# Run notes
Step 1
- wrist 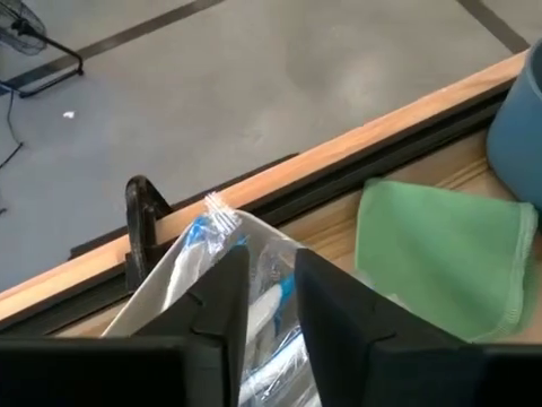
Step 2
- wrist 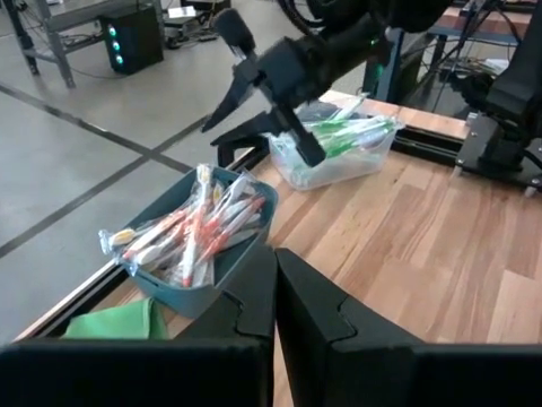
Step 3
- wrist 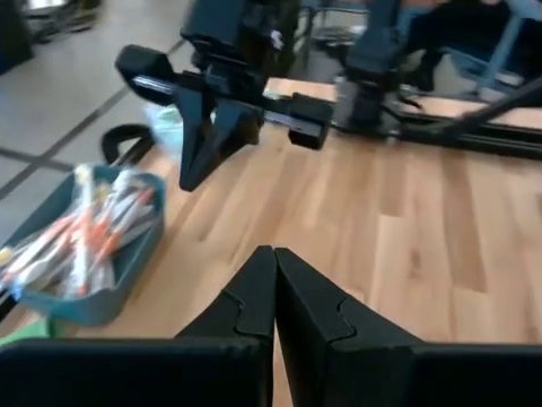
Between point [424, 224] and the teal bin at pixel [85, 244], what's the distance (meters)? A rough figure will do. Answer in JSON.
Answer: {"value_m": 0.47}
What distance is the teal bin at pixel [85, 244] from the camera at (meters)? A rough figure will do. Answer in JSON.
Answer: {"value_m": 0.43}
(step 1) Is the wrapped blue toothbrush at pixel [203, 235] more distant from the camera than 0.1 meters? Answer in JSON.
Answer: {"value": true}
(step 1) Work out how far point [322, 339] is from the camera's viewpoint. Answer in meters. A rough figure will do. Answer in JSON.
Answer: {"value_m": 0.08}
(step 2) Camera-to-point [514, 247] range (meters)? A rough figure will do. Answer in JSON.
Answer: {"value_m": 0.55}
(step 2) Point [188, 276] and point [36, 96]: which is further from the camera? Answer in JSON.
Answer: {"value": "point [36, 96]"}
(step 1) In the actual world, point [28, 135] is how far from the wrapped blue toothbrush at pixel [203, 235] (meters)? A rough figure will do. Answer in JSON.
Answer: {"value_m": 1.52}
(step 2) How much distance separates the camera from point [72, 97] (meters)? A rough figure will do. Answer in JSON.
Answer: {"value_m": 3.15}
